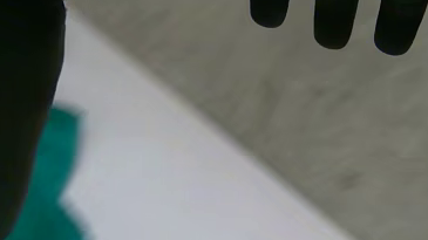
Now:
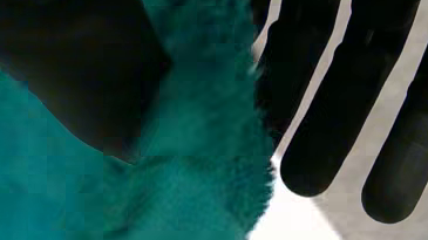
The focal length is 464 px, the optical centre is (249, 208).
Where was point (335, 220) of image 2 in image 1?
out of view
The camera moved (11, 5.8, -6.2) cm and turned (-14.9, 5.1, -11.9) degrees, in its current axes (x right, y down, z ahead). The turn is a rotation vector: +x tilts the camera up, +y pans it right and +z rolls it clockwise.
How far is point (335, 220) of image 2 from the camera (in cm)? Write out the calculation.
Same point in image 1: out of view, so can't triangulate
Depth by eye ≈ 76.9 cm
